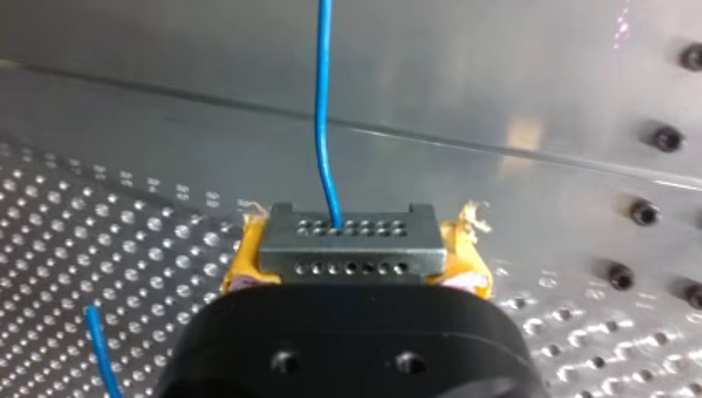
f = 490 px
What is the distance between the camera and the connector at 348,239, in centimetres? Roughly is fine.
12 centimetres
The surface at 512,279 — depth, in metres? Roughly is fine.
0.23 metres
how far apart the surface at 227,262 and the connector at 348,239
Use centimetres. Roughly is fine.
19 centimetres
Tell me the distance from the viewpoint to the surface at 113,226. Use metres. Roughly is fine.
0.31 metres
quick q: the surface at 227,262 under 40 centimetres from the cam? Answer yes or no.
Yes
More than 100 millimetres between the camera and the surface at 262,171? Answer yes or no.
Yes
